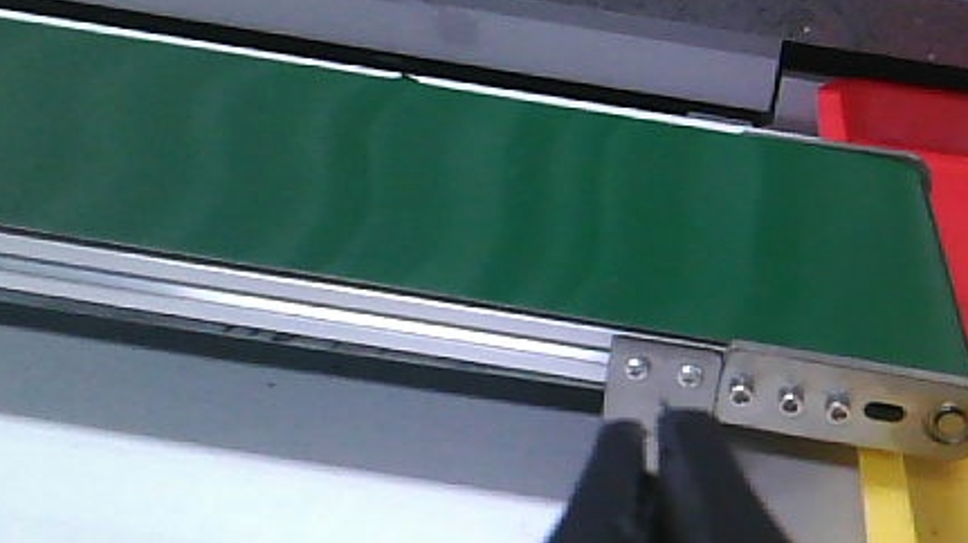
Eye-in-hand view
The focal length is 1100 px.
how far sideways is the green conveyor belt at <86, 135> from the tool tip
Roughly is fine. Don't use digits.
Answer: left: eight inches
How much more must the gripper move forward for its fingers to be level with the green conveyor belt at <86, 135>? Roughly is fine. Don't use digits.
Answer: eleven inches
